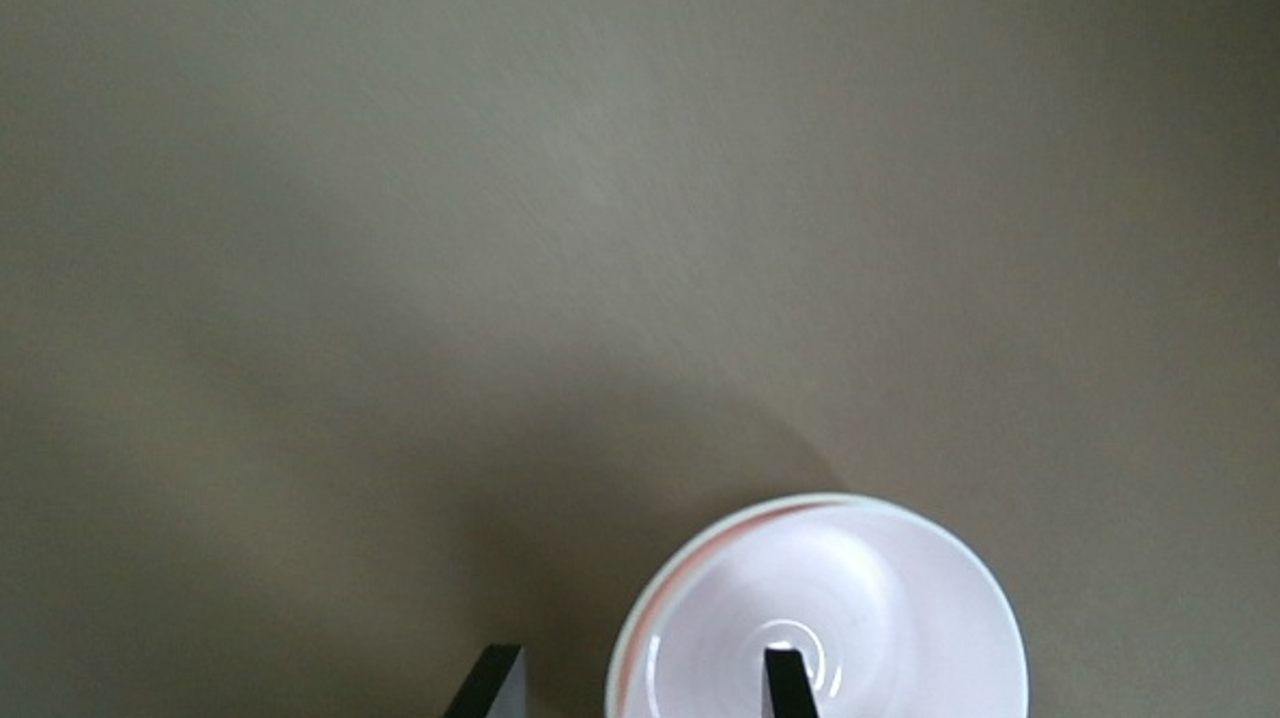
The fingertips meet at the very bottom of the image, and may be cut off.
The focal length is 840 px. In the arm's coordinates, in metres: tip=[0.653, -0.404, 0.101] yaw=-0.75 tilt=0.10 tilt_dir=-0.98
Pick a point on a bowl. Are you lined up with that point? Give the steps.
Bowl: pixel (880, 585)
Going straight down, the gripper lands at: (631, 538)
Offset right in the image ~ 0.073 m
Offset up in the image ~ -0.011 m
Image right, in the arm's axes = (cos(yaw), sin(yaw)) = (cos(-0.75), sin(-0.75)) = (0.732, -0.682)
Image up, in the arm's axes = (-sin(yaw), cos(yaw)) = (0.682, 0.732)
Move = offset right * image right + offset up * image up = 0.073 * (0.732, -0.682) + (-0.011) * (0.682, 0.732) = (0.046, -0.058) m
Target = tip + move = (0.653, -0.404) + (0.046, -0.058) = (0.699, -0.462) m
Distance to move = sqrt(0.046**2 + (-0.058)**2) = 0.074 m
Lined up (within 0.02 m)? 0.074 >= 0.02, so no
